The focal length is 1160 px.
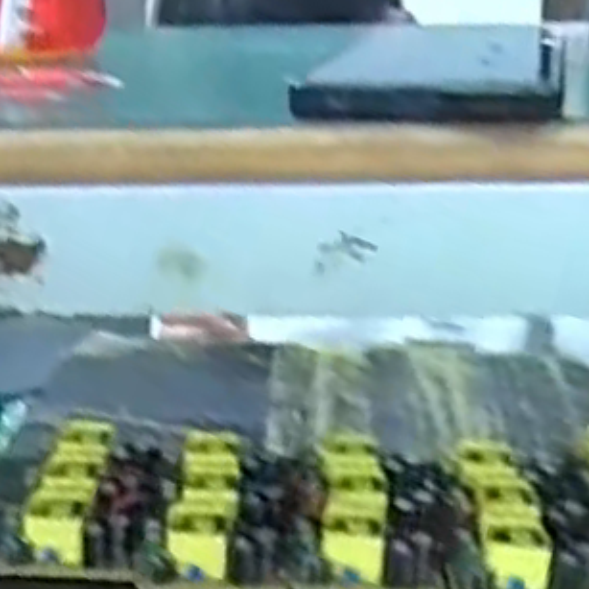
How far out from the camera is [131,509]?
20.70 inches

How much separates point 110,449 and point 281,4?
1.580 ft

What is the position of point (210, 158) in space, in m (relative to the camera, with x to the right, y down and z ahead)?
(-0.024, -0.039, 0.332)

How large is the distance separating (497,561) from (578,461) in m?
0.119

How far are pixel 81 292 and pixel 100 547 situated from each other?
19.9 centimetres

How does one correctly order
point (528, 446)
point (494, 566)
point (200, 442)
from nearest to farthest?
point (494, 566) < point (200, 442) < point (528, 446)

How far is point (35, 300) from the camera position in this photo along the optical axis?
34.0cm

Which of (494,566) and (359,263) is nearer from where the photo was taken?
(359,263)

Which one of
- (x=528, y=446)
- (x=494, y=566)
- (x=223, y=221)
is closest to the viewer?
(x=223, y=221)

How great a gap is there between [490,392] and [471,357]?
0.192ft

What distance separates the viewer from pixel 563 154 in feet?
1.107

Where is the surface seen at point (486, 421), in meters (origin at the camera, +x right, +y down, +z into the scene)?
(0.107, 0.070, 0.680)

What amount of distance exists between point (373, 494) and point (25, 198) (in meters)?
0.266

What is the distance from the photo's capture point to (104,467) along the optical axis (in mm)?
558

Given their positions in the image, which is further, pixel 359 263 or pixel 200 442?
pixel 200 442

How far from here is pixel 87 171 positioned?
0.333 meters

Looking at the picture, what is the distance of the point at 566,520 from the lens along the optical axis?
1.750 feet

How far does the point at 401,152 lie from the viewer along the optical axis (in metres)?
0.335

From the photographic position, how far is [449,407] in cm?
69.3

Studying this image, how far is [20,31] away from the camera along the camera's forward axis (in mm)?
461

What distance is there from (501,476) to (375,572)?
93 mm

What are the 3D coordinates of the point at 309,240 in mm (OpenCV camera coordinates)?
(4, -16, 338)
